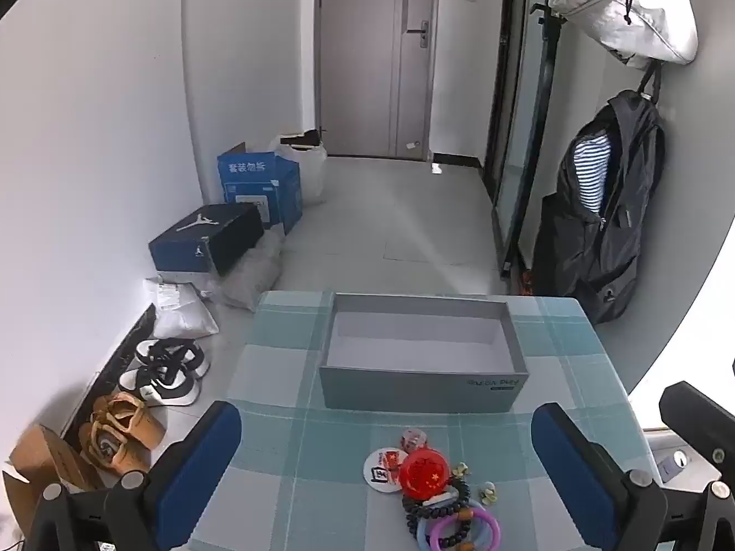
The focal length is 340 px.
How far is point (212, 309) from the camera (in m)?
1.014
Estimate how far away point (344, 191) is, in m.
1.813
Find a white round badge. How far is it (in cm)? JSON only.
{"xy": [380, 466], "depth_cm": 26.6}
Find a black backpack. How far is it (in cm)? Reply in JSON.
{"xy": [585, 257], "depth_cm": 51.5}
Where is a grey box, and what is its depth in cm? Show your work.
Pixel: (411, 354)
Opposite edges: (422, 412), (427, 297)
Apparent size = √((427 − 422)² + (412 − 297)²) = 115 px
Real size ≈ 11.6 cm
Distance = focal length × real size / apparent size = 340 × 11.6 / 115 = 34.3 cm
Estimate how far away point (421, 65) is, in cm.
187.4
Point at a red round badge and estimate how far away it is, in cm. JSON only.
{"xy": [423, 476], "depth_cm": 24.5}
